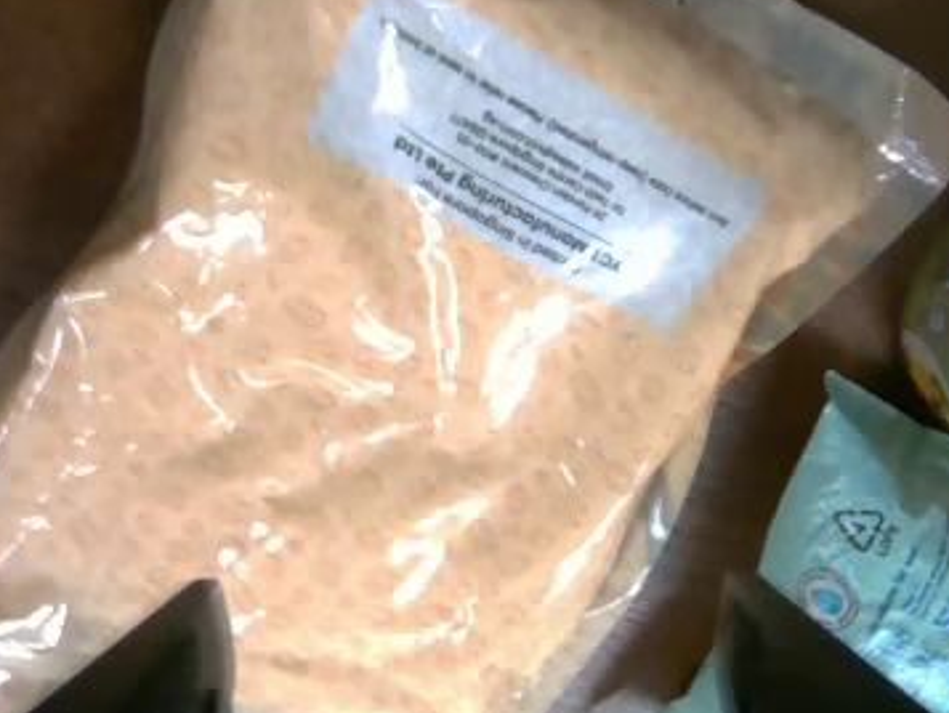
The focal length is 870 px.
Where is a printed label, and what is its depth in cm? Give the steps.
Position in the image: (517, 152)
Opposite edges: (346, 49), (717, 268)
Apparent size = sqrt((717 - 346)^2 + (268 - 49)^2) = 431 px
True size: about 7.7 cm
Depth = focal length * true size / apparent size = 870 * 7.7 / 431 = 15.5 cm
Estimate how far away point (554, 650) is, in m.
0.203
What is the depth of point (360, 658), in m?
0.198
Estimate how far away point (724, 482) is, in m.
0.204
